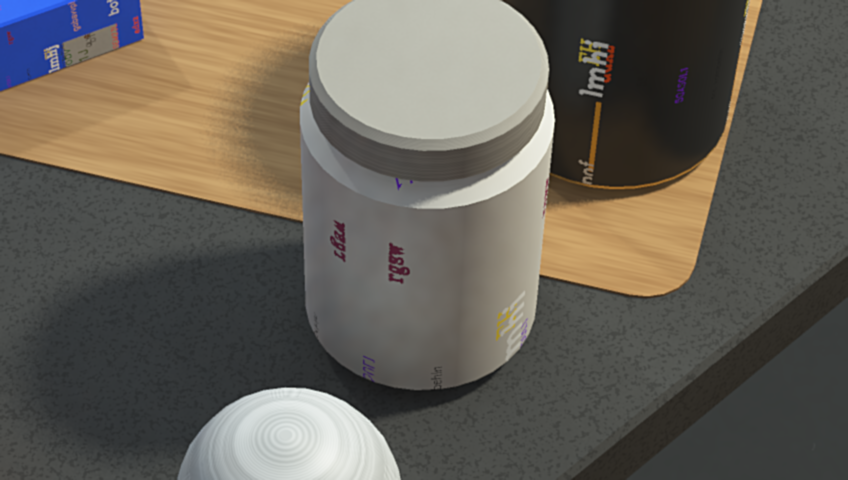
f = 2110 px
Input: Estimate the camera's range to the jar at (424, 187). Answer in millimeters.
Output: Around 521 millimetres
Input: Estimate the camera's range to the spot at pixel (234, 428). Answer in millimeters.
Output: Around 511 millimetres
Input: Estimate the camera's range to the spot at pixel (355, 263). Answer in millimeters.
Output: Around 546 millimetres
